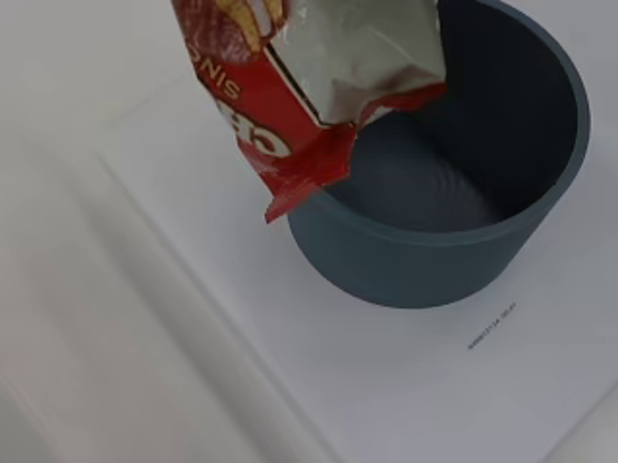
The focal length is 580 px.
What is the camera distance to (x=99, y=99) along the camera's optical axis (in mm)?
403

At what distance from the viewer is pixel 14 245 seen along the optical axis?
0.363 meters

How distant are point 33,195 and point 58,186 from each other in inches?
0.64

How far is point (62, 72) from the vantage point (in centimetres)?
41.3

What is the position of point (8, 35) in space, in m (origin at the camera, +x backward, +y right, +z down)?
(-0.426, -0.219, -0.142)

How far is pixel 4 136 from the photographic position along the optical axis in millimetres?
394

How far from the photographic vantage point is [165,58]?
1.363ft

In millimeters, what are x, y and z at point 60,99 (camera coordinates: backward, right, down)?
(-404, -171, -91)

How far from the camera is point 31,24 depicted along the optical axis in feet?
1.410

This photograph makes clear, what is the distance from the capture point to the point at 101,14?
43.2cm

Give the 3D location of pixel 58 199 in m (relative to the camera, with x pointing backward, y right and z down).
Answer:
(-0.374, -0.160, -0.020)

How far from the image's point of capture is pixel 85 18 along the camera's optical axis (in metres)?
0.431

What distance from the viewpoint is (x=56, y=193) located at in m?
0.376
